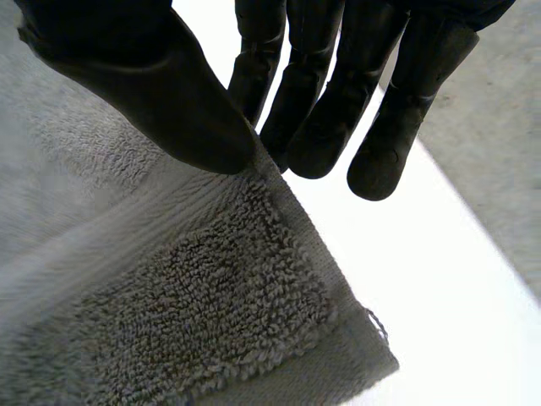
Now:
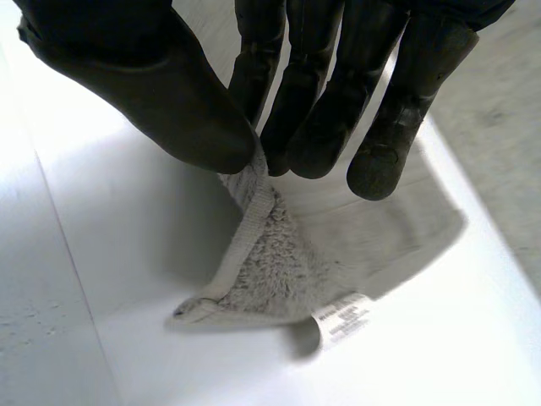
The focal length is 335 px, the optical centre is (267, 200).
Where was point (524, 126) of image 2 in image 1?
[466, 105]
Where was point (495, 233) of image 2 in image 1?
[455, 195]
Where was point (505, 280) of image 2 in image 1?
[460, 233]
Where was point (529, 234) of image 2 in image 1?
[483, 193]
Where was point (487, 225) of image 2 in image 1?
[447, 190]
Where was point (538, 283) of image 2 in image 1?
[494, 232]
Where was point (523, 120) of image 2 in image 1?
[464, 100]
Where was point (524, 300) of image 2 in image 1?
[479, 247]
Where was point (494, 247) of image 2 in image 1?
[452, 207]
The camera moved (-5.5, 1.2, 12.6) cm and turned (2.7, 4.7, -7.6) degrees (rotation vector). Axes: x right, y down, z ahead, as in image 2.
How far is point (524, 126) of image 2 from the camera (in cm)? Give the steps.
In image 1: (466, 105)
Lens distortion: small
Corrected for the turn = (466, 105) rotated by (-2.7, -4.7, 7.6) degrees = (438, 149)
Parallax in x = 438 - 524 = -86 px
Pixels from centre = 438 - 267 = 171 px
Depth = (focal length * move right - pixels from centre * move ahead) / parallax = (335 * (-5.5) - 171 * 12.6) / (-86) = (-1842.5 - 2154.6) / (-86) = -3997.1 / (-86) = 46.5 cm
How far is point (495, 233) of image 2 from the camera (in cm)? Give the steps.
In image 1: (455, 195)
Lens distortion: small
Corrected for the turn = (455, 195) rotated by (-2.7, -4.7, 7.6) degrees = (419, 233)
Parallax in x = 419 - 495 = -76 px
Pixels from centre = 419 - 267 = 152 px
Depth = (focal length * move right - pixels from centre * move ahead) / parallax = (335 * (-5.5) - 152 * 12.6) / (-76) = (-1842.5 - 1915.2) / (-76) = -3757.7 / (-76) = 49.4 cm
